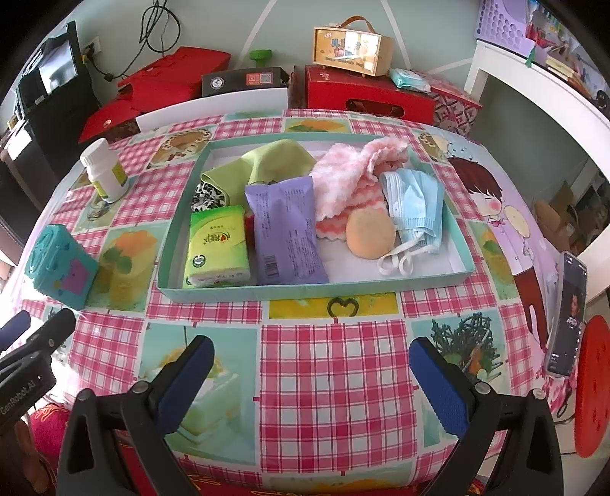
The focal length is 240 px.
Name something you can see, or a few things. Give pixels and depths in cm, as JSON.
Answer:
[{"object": "spotted scrunchie", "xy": [207, 198], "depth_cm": 22.1}, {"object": "tray", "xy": [316, 292], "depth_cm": 18.9}]

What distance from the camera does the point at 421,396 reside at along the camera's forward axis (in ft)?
0.51

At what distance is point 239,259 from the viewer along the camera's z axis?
0.544 feet

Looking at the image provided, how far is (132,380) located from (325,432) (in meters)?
0.18

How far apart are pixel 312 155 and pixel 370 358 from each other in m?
0.27

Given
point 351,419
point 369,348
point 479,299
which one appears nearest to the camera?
point 351,419

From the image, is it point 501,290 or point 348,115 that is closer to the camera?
point 501,290

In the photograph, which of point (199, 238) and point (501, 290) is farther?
point (501, 290)

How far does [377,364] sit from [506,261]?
22.1cm

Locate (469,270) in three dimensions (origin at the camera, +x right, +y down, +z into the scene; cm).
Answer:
(15.7, 0.1, 19.2)

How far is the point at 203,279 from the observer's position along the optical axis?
159 millimetres

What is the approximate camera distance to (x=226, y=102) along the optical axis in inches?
15.93

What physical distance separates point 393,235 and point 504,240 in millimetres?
188

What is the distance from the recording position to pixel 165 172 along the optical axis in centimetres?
29.9

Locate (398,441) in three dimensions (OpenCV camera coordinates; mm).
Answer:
(70, 135, 138)

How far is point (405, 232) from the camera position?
22.4 centimetres

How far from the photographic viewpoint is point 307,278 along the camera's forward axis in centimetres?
20.4

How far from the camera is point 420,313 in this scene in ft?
0.64
